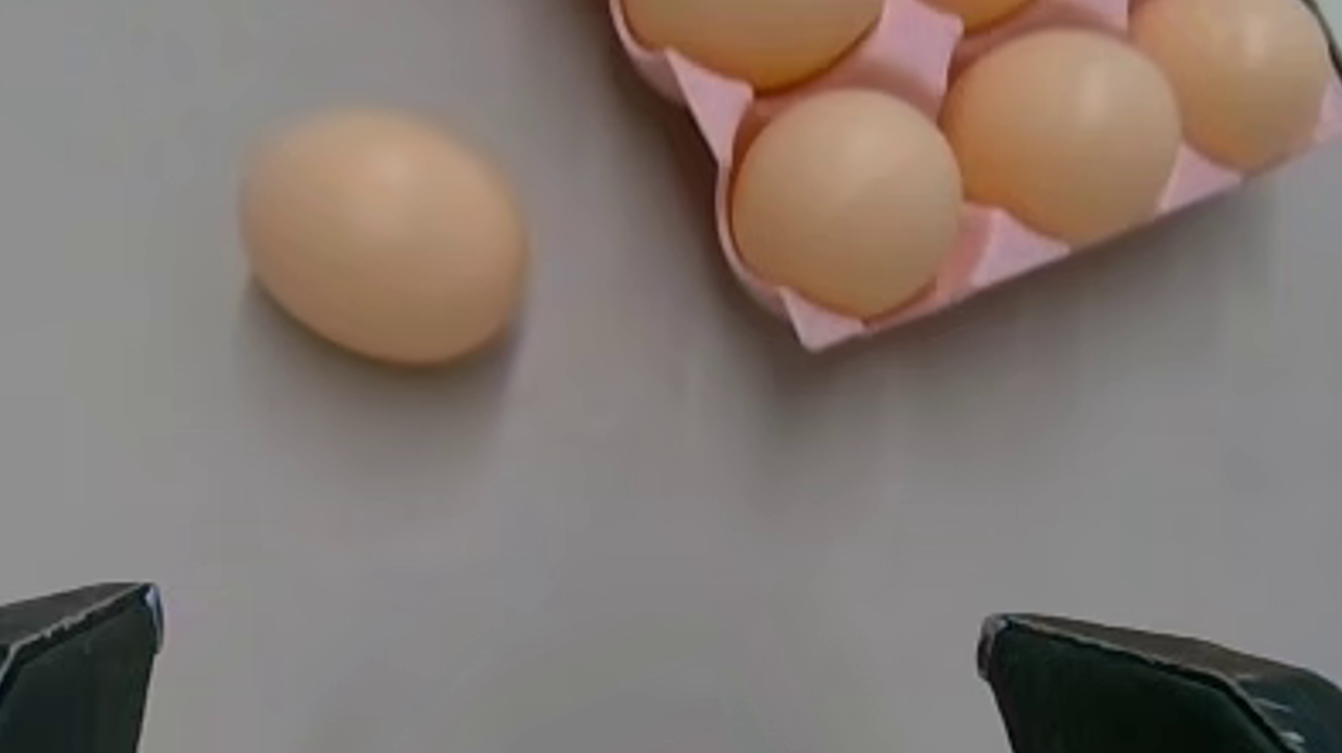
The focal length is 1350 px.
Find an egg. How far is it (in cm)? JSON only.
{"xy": [383, 233], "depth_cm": 20.8}
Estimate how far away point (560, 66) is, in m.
0.263
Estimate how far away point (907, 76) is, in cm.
23.9
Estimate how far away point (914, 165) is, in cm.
22.2
